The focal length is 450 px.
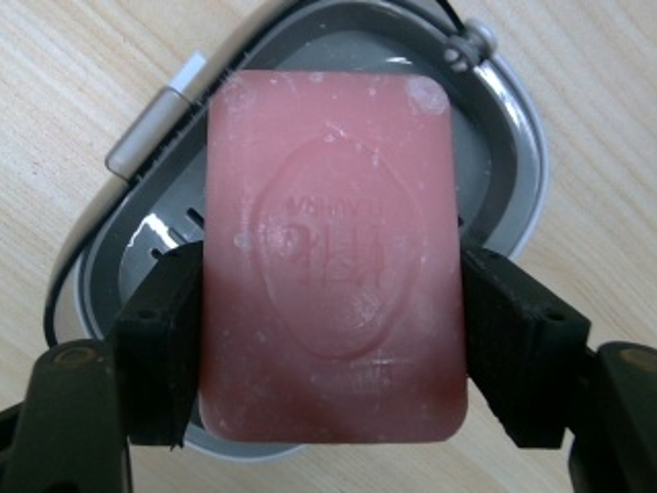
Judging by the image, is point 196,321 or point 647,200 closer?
point 196,321

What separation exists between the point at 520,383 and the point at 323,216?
0.04 metres

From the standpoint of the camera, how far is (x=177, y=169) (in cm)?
11.7

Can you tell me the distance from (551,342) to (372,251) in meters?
0.03

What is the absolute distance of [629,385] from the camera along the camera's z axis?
6.4 centimetres

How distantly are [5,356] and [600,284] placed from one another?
228 mm

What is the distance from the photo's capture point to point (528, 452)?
0.635ft

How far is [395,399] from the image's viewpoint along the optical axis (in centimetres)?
8.4

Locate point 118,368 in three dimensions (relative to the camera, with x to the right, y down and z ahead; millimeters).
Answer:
(-31, 18, 64)

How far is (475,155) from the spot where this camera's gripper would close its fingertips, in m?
0.07

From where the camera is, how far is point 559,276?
174 mm

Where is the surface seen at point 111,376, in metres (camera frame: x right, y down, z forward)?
(-0.030, 0.018, 0.060)

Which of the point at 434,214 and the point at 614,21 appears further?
the point at 614,21

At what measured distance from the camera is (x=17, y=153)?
14.2 centimetres

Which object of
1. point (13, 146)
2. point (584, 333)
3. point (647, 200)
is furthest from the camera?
point (647, 200)

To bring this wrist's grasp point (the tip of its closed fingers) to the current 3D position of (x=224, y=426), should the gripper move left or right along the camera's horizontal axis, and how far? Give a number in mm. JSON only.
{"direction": "left", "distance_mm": 18}

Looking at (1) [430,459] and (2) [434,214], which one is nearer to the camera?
(2) [434,214]

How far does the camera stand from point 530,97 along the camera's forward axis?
14.6cm

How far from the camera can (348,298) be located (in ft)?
0.27

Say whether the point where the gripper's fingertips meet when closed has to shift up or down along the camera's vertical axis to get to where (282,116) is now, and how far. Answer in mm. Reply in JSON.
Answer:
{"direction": "up", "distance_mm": 31}

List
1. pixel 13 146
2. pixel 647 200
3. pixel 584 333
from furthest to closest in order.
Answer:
pixel 647 200
pixel 13 146
pixel 584 333

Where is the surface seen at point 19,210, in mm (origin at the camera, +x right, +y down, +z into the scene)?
(-108, -13, 146)

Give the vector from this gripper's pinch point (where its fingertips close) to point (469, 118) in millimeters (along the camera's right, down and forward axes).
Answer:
(47, -48, 36)

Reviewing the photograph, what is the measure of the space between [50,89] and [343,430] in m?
0.14

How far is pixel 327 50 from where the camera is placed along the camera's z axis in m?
0.13

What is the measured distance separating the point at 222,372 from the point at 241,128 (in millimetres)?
46
